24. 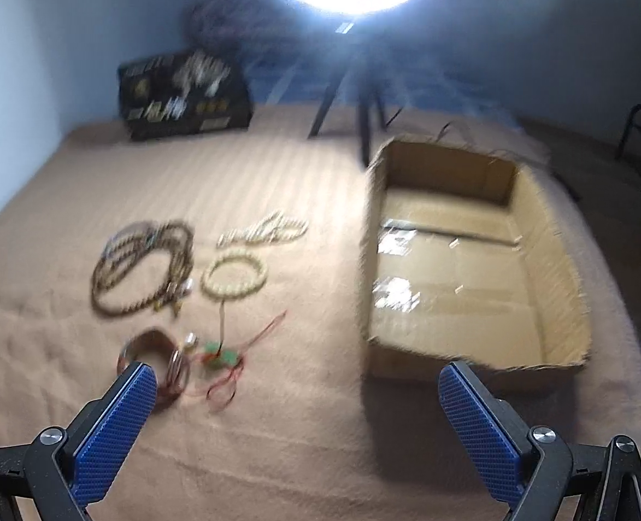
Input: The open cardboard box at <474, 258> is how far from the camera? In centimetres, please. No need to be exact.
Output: 31 centimeters.
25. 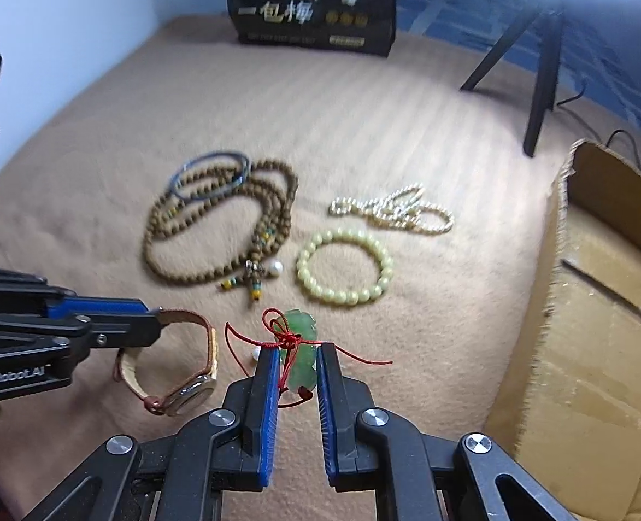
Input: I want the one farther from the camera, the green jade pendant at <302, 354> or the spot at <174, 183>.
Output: The spot at <174, 183>.
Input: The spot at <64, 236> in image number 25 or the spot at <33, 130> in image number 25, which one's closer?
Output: The spot at <64, 236> in image number 25.
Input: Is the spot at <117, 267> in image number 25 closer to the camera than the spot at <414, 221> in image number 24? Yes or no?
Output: Yes.
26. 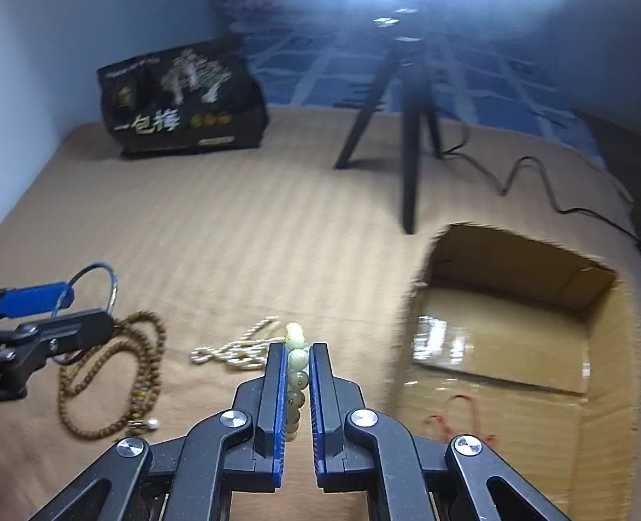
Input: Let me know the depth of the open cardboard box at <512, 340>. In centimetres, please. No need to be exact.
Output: 23 centimeters.
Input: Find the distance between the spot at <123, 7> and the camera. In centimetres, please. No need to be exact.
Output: 54 centimeters.
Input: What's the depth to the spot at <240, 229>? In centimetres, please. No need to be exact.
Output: 33 centimeters.
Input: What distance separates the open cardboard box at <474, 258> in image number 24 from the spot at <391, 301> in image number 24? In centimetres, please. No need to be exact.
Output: 11 centimeters.
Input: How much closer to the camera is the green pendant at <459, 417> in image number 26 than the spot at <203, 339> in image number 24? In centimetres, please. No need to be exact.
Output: 6 centimeters.
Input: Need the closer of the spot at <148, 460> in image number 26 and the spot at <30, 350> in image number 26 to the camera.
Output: The spot at <148, 460> in image number 26.
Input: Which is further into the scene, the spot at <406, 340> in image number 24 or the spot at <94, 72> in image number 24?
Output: The spot at <94, 72> in image number 24.
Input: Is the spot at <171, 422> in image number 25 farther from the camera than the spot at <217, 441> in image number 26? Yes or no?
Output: Yes.
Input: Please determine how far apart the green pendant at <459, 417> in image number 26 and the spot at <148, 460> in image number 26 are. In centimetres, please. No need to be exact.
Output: 21 centimeters.
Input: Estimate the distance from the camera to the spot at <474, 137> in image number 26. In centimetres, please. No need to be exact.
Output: 41 centimeters.
